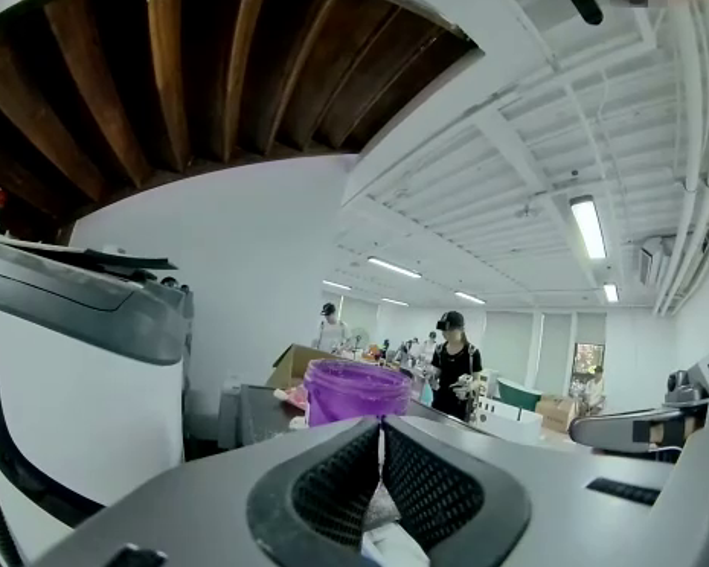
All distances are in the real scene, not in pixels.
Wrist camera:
The straight-line distance between the spot at pixel (421, 412) and the spot at pixel (212, 432) is 1.48 m.
The straight-line distance between the spot at pixel (354, 98) and the spot at pixel (500, 270) is 3.82 m.
The straight-line distance between the spot at pixel (279, 320) and the spot at pixel (324, 162) is 1.28 m.
By my estimate, the spot at pixel (354, 98) is 1.24 m from the camera.
